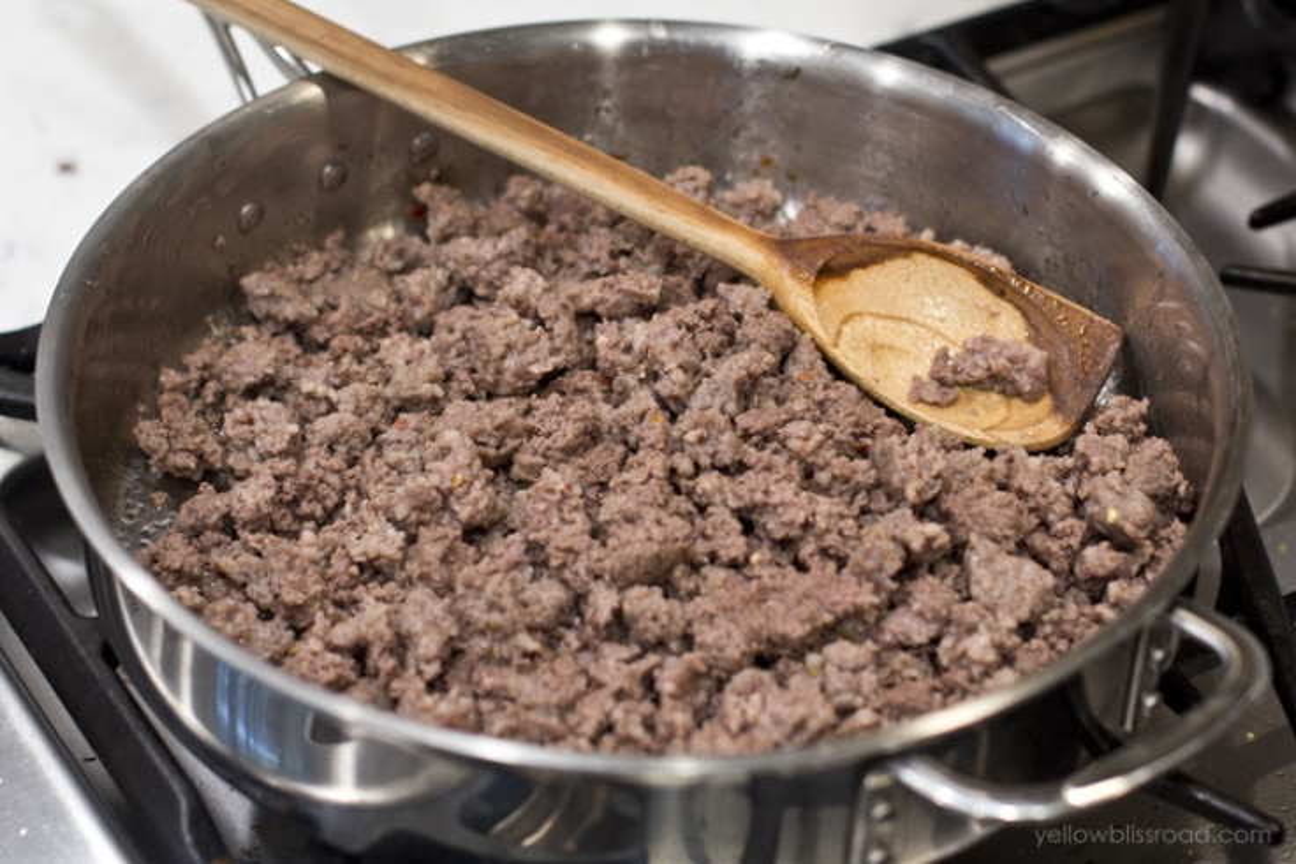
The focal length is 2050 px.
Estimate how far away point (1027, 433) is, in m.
0.59
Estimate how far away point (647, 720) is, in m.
0.51
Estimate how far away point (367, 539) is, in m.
0.55
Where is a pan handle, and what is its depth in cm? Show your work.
Position in the image: (1122, 759)
Edge pixels: (942, 808), (1266, 667)
Span in pixels = sqrt((1266 - 942)**2 + (808 - 667)**2) = 353 px
Actual span ~ 8.0 cm
Depth = focal length * actual span / span in pixels = 2050 * 8.0 / 353 = 46.5 cm
